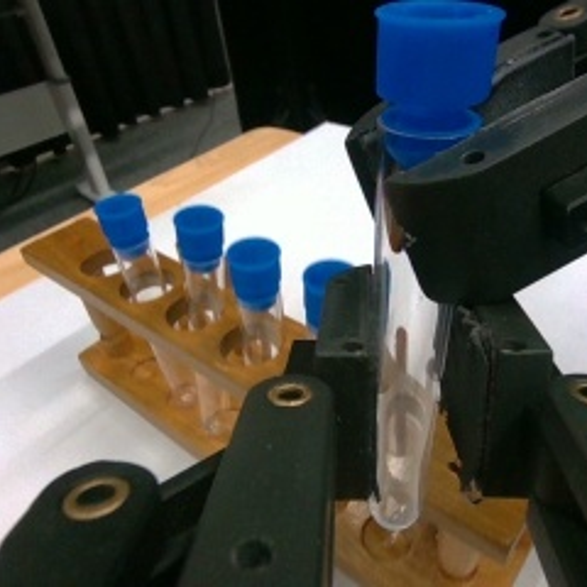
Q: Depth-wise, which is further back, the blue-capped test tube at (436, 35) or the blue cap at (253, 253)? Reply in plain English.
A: The blue cap is more distant.
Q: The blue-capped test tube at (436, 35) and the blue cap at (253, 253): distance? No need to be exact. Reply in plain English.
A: Somewhere around 0.11 metres.
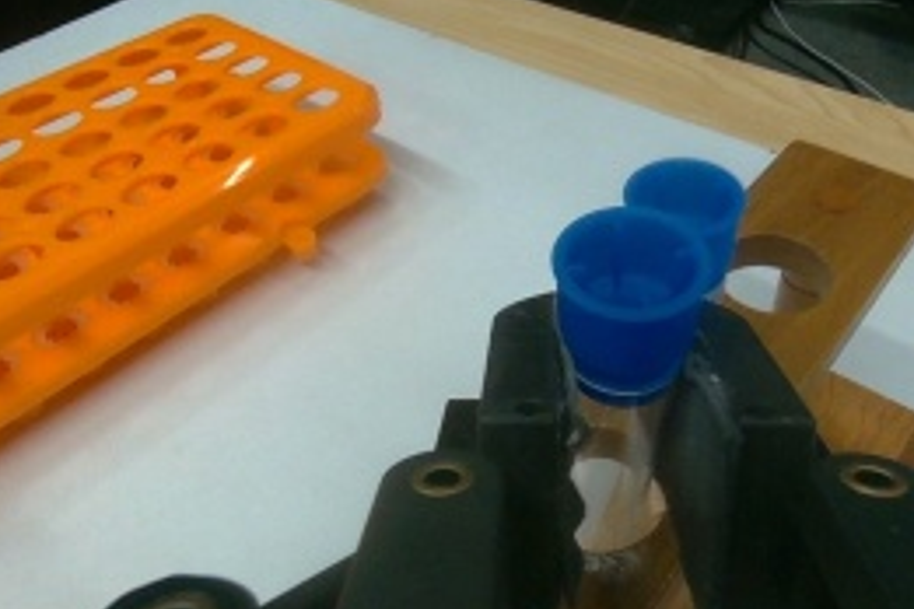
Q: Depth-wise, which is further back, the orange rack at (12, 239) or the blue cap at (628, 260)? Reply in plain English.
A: The orange rack is more distant.
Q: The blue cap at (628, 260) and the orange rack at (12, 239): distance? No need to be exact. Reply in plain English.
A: Somewhere around 0.23 metres.
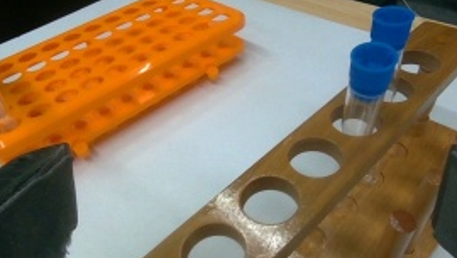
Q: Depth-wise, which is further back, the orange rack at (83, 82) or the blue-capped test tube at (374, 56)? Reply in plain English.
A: The orange rack is more distant.
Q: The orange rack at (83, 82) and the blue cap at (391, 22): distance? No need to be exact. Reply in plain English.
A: Somewhere around 0.23 metres.
